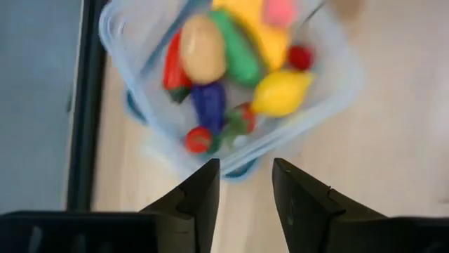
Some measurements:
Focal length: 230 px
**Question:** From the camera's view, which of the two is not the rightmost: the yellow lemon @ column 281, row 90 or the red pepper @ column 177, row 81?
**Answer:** The red pepper.

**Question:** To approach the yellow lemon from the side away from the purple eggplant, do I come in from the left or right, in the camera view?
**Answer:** Right.

